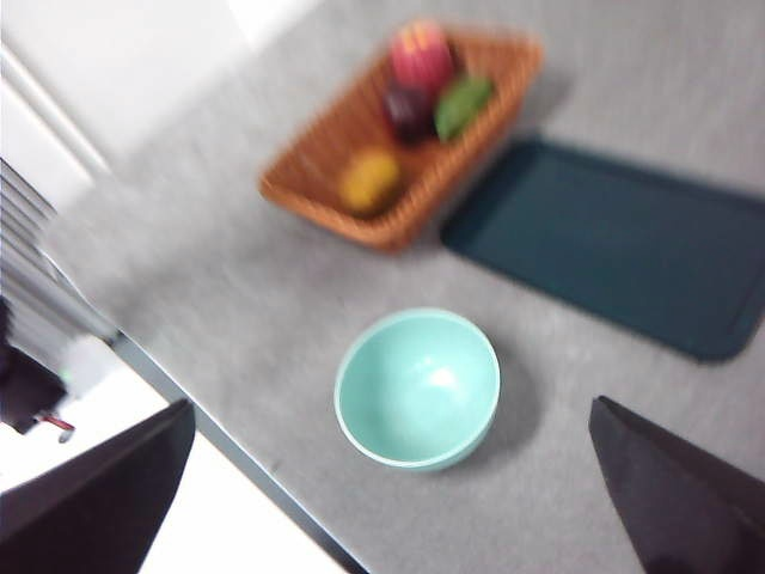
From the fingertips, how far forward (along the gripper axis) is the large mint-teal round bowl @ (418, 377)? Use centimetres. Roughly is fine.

27

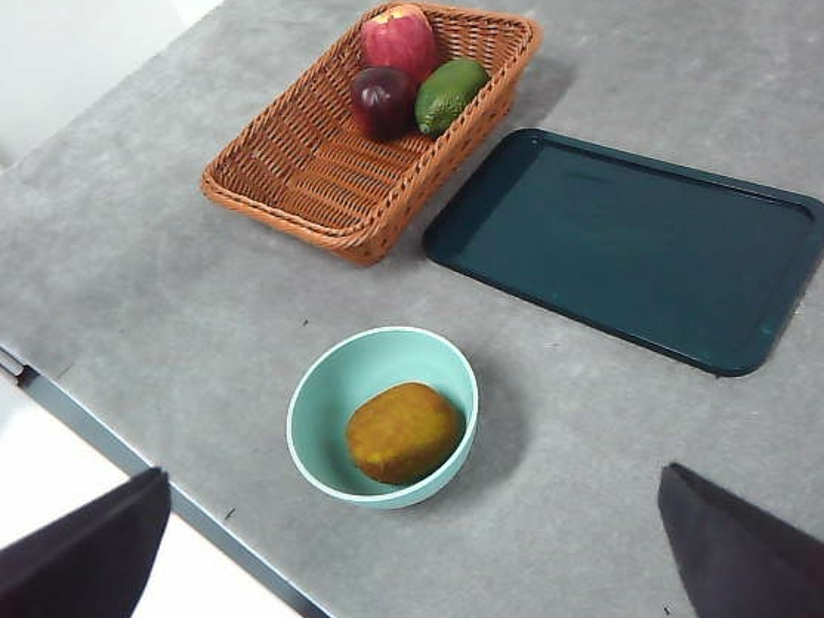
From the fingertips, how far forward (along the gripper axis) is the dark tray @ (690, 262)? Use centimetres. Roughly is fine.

35

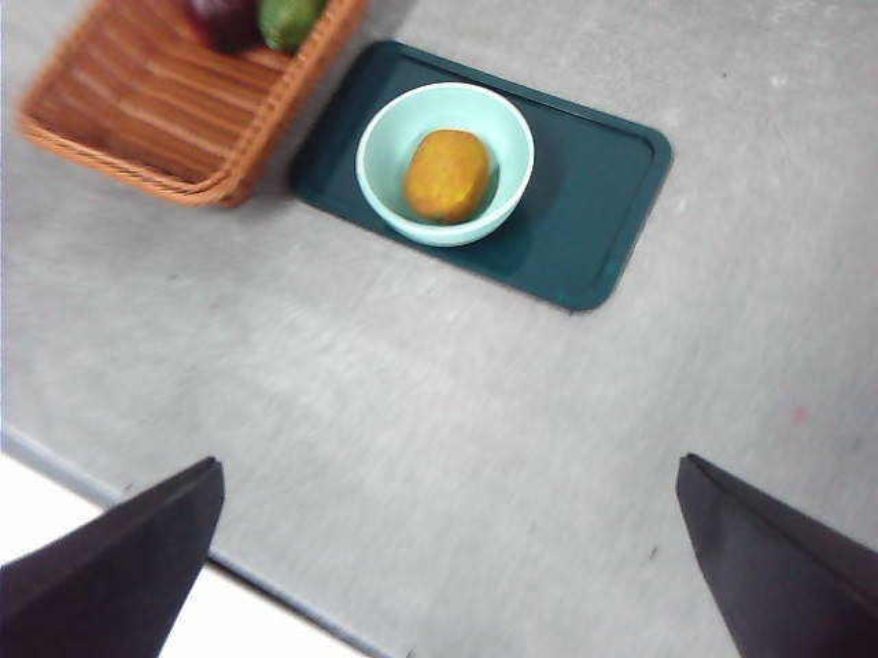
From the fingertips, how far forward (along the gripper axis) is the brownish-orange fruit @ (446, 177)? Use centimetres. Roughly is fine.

33

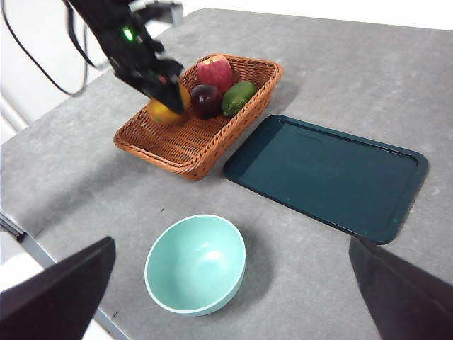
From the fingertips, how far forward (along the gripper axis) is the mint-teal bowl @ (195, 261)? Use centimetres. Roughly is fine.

24

